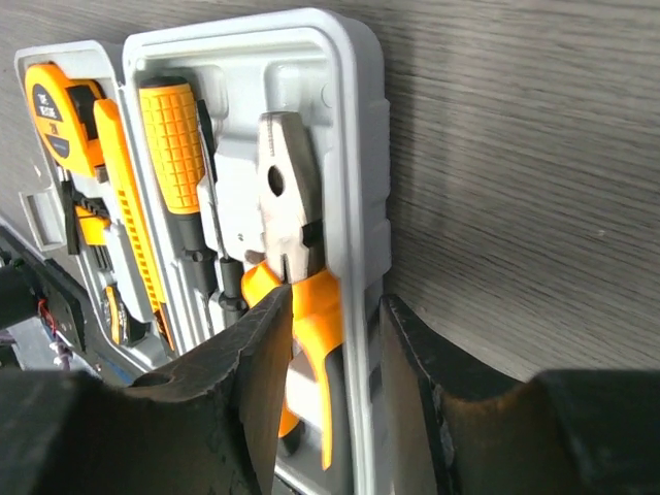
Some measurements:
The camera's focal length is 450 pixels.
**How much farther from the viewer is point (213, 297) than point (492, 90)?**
Close to 101 mm.

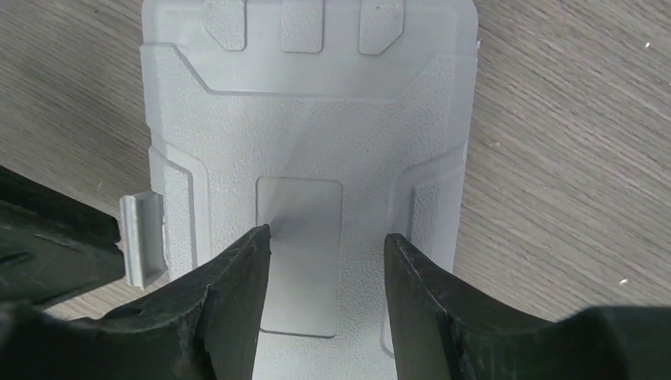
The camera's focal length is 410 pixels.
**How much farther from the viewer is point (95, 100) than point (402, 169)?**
Close to 51 mm.

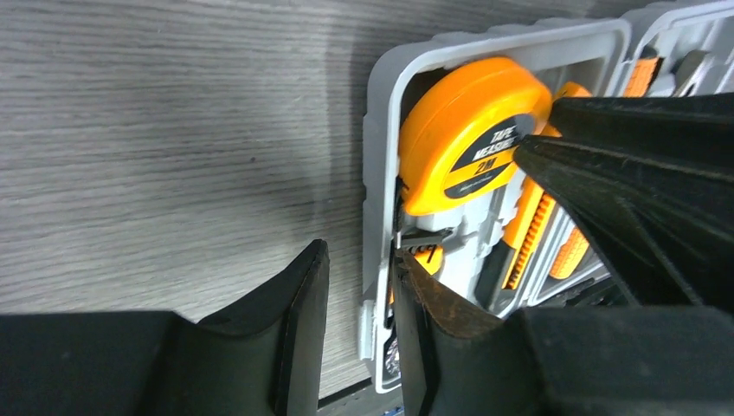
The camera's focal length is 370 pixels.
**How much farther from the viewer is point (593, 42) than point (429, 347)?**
Close to 85 mm.

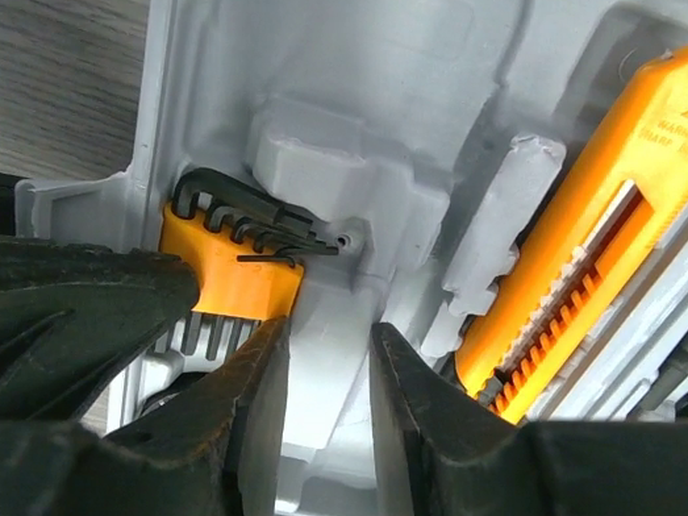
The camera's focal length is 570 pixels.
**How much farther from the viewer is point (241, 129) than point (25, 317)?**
Close to 27 mm.

